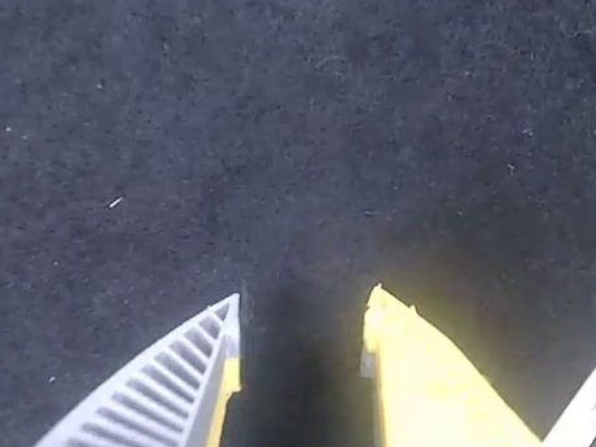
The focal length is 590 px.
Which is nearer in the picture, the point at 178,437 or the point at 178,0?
the point at 178,437

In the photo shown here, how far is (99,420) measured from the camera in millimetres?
90

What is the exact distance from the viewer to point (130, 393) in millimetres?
96

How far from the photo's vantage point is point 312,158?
14.1cm

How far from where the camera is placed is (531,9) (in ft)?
0.485

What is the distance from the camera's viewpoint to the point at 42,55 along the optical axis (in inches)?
5.03

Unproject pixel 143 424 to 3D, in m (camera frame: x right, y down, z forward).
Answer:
(-0.023, 0.030, 0.090)

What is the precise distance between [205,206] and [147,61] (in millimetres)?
35

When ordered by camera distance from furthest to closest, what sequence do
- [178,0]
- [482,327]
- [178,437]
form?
[482,327]
[178,0]
[178,437]

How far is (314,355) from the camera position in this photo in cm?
14.7

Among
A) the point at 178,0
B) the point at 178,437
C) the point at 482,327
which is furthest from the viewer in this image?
the point at 482,327

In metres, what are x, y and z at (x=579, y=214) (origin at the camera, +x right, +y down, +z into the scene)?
(0.075, -0.002, 0.156)

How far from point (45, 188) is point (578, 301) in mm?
137

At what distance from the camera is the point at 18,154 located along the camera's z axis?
12.9cm

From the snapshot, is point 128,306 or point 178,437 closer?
point 178,437

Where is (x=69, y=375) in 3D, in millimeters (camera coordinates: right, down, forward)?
(-52, 35, 136)

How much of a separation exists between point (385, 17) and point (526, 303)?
3.25 inches

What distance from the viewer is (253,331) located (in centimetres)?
14.3

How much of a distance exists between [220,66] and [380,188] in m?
0.048

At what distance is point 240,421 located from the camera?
0.145 meters

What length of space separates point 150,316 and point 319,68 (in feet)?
0.231

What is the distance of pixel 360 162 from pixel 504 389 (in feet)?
0.241

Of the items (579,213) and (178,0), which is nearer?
(178,0)
